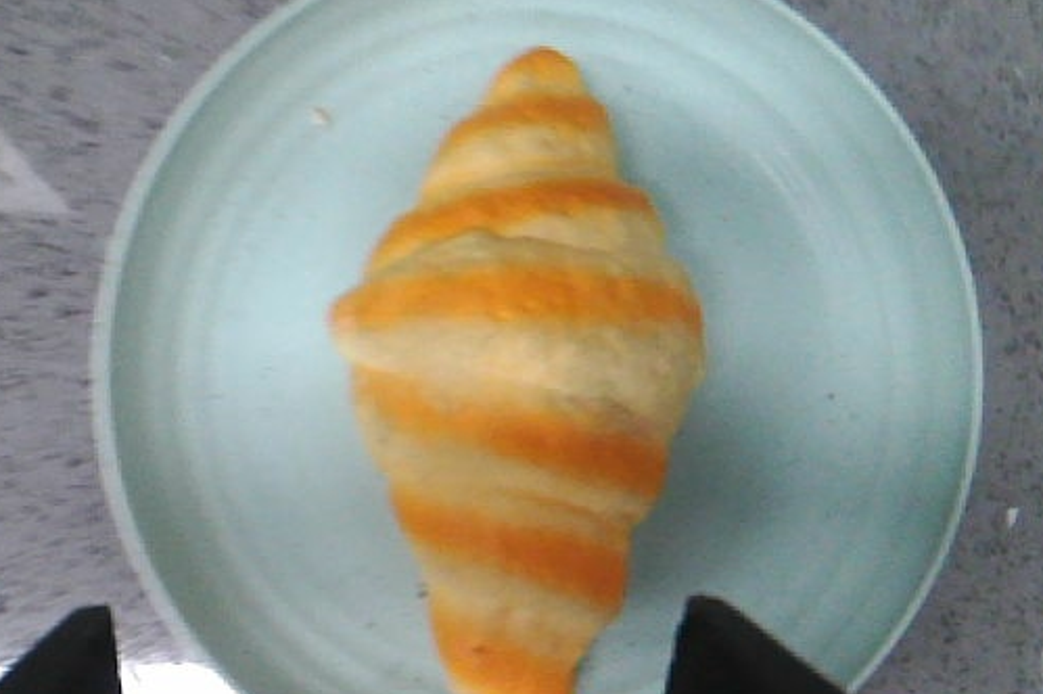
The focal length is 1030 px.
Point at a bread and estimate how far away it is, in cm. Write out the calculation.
Location: (519, 329)
Edges: (370, 451), (702, 335)
Apparent size = √((702 - 370)² + (451 - 335)²) = 352 px
Physical size ≈ 7.7 cm
Depth = focal length · physical size / apparent size = 1030 · 7.7 / 352 = 22.5 cm
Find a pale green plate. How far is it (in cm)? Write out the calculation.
Location: (826, 448)
Edges: (152, 598), (912, 138)
Apparent size = √((912 - 152)² + (598 - 138)²) = 888 px
Physical size ≈ 20.2 cm
Depth = focal length · physical size / apparent size = 1030 · 20.2 / 888 = 23.4 cm
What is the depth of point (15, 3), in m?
0.26
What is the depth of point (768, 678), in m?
0.09
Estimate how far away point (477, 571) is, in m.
0.22
